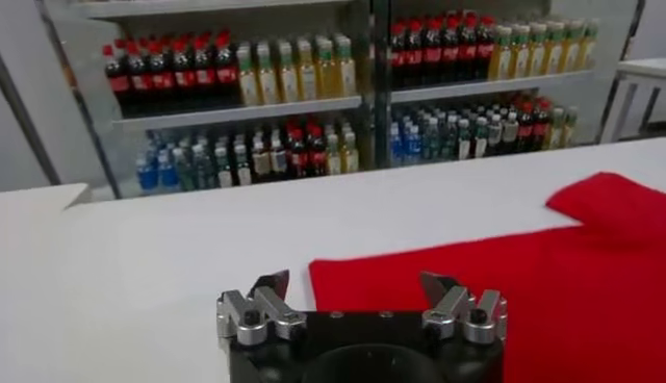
[request] quick q: point (x=324, y=102) under 1.6 m from the cam? (Y/N)
[reply] Y
[request] How far does point (x=325, y=143) lie from the point of view of this shot? Roughly is fine.
[reply] Estimated at 1.4 m.
[request] What is the distance between the camera and point (x=495, y=203)? Roughly is fine.
[reply] Roughly 0.5 m.
[request] Depth of point (x=127, y=138) from the viewer? Roughly is fine.
[reply] The camera is 1.4 m from point (x=127, y=138).
[request] Any idea how far point (x=325, y=143) is from point (x=127, y=138)? Roughly is fine.
[reply] That's roughly 0.8 m.
[request] If I'm looking through this camera, how far away is point (x=628, y=41)? Roughly is fine.
[reply] The depth is 1.3 m.
[request] Which would the camera see as farther away: point (x=488, y=33) or point (x=558, y=120)?
[reply] Point (x=558, y=120) sits farther back.
